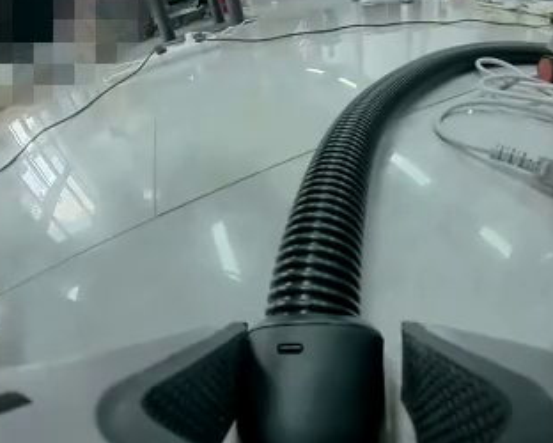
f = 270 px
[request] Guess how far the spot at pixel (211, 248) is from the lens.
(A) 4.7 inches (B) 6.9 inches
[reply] B
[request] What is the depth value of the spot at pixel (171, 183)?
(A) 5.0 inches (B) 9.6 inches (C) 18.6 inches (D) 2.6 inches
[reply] B
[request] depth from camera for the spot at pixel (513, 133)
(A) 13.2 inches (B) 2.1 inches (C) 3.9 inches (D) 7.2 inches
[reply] D
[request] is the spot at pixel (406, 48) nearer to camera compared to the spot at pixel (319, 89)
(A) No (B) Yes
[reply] A
